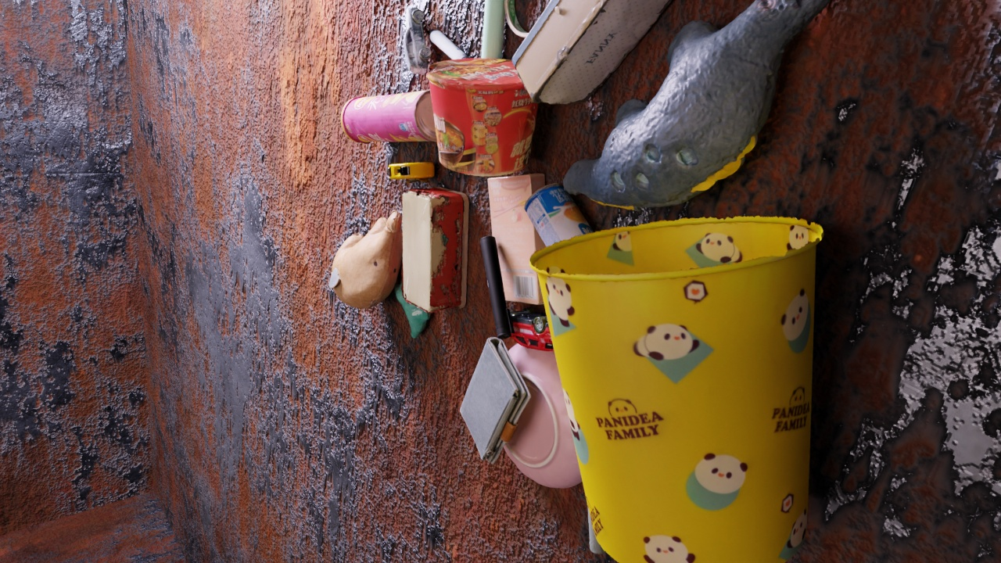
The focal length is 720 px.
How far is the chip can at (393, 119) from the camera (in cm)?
103.3
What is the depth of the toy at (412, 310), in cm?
111.2
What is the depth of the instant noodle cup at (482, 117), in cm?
83.1
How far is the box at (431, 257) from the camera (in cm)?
100.9
